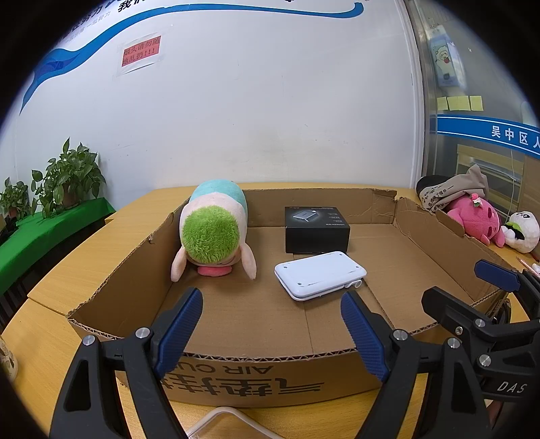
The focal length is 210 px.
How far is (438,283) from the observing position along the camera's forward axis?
8.99 inches

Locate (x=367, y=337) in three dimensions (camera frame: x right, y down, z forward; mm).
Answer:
(41, 45, 75)

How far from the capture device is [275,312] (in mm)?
211

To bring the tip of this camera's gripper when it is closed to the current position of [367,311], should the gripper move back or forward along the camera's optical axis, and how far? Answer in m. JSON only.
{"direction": "back", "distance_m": 0.044}

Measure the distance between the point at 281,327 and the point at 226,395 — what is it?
0.098 meters

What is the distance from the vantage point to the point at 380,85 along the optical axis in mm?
696

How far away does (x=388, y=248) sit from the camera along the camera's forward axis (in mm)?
328

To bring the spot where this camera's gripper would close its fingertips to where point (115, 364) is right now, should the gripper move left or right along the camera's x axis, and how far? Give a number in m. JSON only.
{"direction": "left", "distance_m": 0.064}

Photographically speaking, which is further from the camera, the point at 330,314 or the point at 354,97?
the point at 354,97

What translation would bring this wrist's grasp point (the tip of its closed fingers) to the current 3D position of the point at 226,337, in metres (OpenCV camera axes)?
(-0.043, 0.066, 0.049)

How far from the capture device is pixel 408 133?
0.800 metres

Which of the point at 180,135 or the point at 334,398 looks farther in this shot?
the point at 180,135

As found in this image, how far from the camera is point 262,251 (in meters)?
0.330

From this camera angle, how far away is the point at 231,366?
85 mm

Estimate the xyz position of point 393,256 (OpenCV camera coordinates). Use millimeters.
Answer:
(206, 39, 305)

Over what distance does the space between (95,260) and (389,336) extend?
45.7cm

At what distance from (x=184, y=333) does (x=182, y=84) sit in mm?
972

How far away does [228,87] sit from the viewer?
700mm

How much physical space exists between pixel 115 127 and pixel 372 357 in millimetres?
1182

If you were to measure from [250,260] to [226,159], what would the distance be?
70.7 centimetres

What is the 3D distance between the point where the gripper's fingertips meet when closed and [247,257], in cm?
11.8

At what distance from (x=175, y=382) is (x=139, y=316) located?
97mm

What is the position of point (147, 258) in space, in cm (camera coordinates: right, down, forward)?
(-13.1, 2.6, 19.1)

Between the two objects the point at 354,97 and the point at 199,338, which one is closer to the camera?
the point at 199,338

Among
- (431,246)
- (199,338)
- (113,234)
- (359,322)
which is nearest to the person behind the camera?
(359,322)

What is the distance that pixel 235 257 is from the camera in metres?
0.246

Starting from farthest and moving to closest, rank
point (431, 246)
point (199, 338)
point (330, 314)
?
point (431, 246)
point (330, 314)
point (199, 338)
